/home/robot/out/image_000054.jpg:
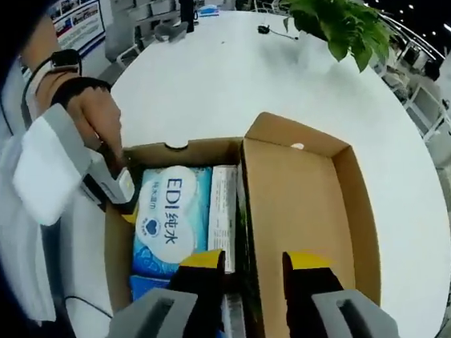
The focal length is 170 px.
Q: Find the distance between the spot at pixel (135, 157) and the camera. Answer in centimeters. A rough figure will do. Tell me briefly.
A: 19 cm, roughly.
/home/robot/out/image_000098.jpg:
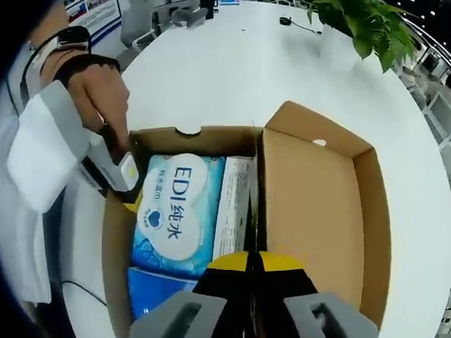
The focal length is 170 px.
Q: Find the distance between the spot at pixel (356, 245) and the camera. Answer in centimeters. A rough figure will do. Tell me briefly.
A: 14 cm from the camera.
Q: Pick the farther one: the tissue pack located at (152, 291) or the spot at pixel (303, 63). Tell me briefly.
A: That's the spot at pixel (303, 63).
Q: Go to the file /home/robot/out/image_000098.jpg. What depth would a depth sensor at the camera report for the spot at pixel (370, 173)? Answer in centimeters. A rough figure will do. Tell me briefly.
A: Close to 16 cm.
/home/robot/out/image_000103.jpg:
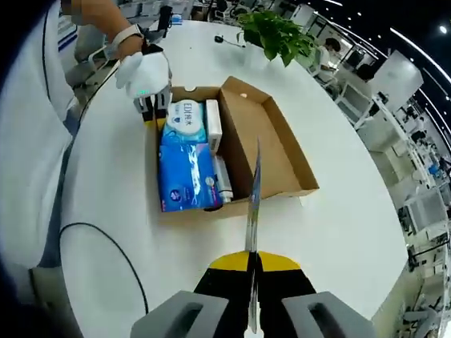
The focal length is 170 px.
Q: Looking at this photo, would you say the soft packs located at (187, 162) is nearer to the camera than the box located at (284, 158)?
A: Yes.
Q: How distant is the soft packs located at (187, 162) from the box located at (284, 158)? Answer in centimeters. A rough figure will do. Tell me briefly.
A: The distance is about 22 cm.
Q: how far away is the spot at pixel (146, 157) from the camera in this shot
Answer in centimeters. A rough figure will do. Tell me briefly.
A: It's roughly 34 cm from the lens.
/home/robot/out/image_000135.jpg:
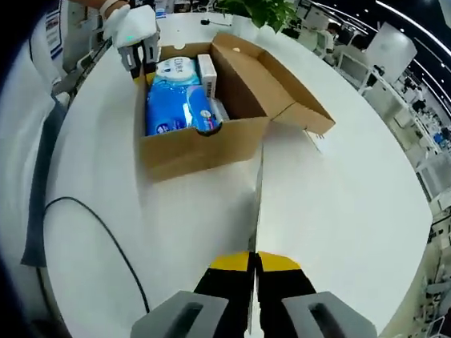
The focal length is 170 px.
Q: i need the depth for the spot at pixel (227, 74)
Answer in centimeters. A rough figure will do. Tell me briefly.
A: Maybe 27 cm.
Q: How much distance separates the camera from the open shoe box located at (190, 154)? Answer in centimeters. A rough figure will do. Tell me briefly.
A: The camera is 20 cm from the open shoe box located at (190, 154).
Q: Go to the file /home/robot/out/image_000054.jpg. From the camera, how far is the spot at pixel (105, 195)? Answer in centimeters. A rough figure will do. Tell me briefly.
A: 15 cm from the camera.
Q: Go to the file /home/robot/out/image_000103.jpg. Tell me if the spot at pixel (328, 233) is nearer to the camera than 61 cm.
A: Yes.
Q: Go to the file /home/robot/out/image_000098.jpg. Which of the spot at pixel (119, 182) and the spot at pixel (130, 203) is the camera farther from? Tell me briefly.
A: The farther one is the spot at pixel (130, 203).
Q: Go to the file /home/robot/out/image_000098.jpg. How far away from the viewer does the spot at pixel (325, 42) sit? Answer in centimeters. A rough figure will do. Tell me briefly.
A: About 33 cm from the camera.
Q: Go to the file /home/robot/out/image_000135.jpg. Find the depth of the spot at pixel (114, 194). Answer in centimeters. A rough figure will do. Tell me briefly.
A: The depth is 21 cm.
